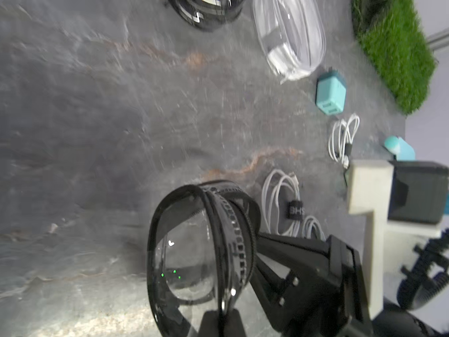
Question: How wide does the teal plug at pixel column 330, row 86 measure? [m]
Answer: Approximately 0.043 m

